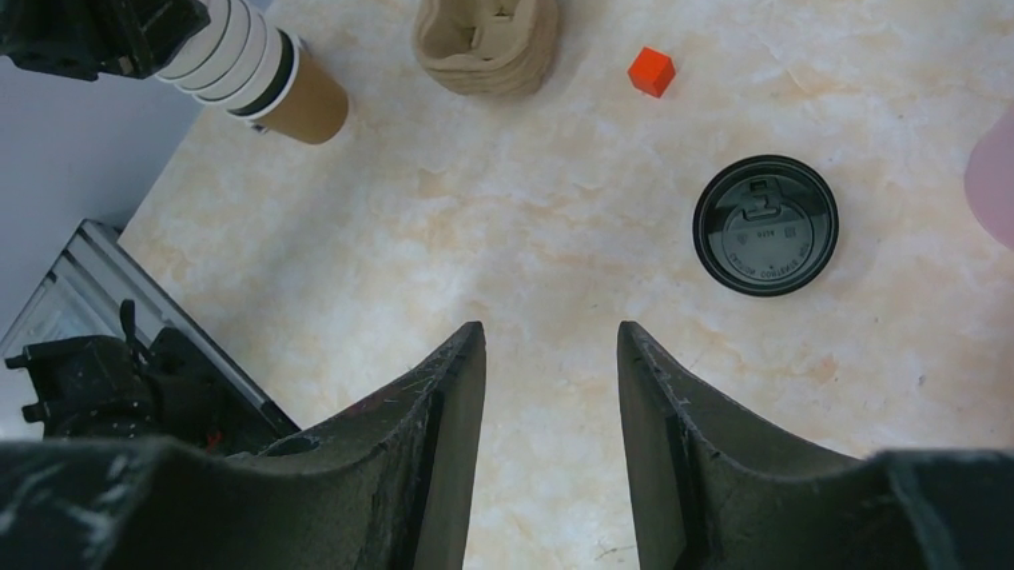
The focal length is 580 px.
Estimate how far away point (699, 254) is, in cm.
39.7
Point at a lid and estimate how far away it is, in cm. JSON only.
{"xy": [764, 219], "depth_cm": 39.2}
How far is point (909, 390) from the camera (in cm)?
36.3
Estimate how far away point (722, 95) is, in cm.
45.0
